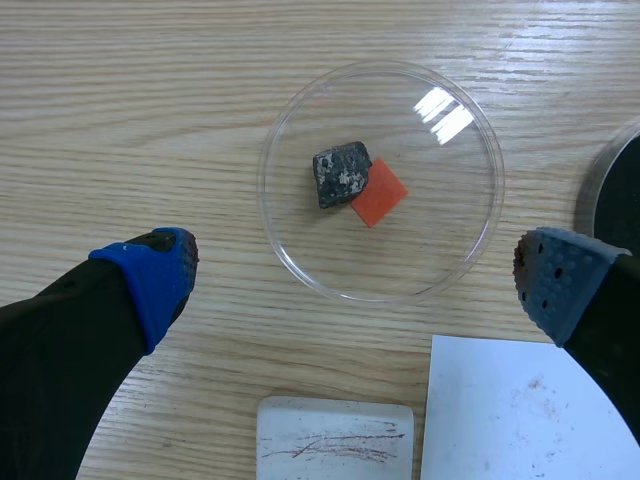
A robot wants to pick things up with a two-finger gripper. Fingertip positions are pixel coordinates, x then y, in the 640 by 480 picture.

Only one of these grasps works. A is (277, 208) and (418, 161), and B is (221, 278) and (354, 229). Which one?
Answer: A

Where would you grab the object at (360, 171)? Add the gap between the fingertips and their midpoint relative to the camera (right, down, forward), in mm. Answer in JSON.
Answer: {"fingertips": [[321, 129], [364, 225]], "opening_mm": 41, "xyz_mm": [8, -27, 154]}

